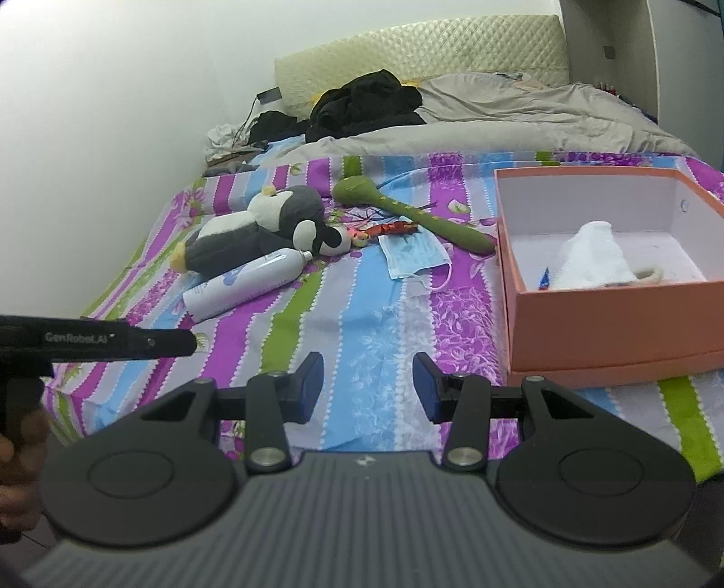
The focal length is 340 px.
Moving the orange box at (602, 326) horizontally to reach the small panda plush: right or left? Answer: left
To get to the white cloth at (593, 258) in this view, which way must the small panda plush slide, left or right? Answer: right
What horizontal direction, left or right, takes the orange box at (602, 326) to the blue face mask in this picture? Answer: left
